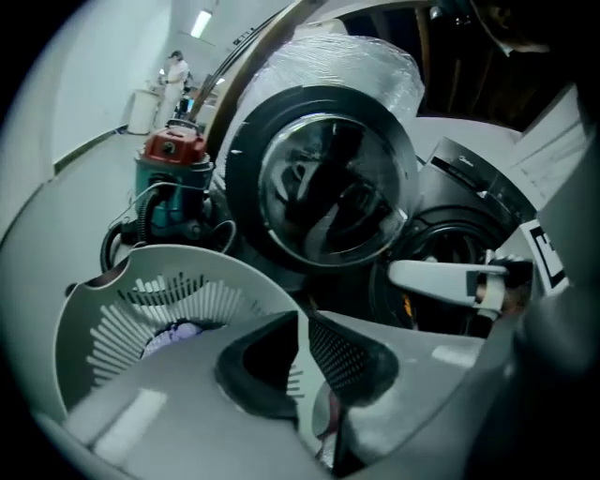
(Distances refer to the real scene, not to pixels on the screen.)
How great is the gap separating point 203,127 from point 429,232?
1.518 metres

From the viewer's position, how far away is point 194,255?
0.679 feet

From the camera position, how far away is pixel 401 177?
8.70 inches

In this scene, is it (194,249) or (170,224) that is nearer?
(194,249)

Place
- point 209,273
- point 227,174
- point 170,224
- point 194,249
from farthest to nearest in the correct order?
point 170,224, point 227,174, point 209,273, point 194,249

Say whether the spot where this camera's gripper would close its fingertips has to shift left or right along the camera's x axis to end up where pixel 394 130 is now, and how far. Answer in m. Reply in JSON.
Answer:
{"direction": "right", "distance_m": 0.188}

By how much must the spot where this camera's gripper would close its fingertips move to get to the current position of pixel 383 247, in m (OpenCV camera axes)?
(0.153, -0.043, 0.141)

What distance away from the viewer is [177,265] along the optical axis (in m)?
0.202

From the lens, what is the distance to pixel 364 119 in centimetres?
20.8

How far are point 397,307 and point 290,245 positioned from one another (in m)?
0.427

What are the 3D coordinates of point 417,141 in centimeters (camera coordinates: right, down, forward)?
(47.8, -41.6, 40.4)

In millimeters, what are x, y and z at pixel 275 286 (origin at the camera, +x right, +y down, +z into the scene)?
(-44, 77, 241)

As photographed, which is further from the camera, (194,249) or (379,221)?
(379,221)

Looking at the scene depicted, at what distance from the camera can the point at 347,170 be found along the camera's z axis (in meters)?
0.212

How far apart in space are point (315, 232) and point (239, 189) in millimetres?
189

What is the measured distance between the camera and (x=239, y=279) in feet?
0.827

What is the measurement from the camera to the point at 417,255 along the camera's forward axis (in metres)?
0.356

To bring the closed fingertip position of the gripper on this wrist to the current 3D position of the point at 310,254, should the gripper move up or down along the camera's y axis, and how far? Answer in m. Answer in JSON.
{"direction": "up", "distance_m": 0.030}

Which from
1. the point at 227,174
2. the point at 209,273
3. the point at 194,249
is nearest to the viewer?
the point at 194,249

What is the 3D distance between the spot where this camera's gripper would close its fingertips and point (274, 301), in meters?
0.160

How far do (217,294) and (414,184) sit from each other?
0.521 metres

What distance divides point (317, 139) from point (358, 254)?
0.727 ft

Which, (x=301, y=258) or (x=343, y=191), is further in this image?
(x=301, y=258)

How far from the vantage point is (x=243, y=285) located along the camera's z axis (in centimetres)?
25.9

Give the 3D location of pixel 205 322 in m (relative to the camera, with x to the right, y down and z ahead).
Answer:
(-0.260, 0.219, 0.318)

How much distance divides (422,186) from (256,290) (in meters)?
0.519

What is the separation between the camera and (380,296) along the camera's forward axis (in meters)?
0.430
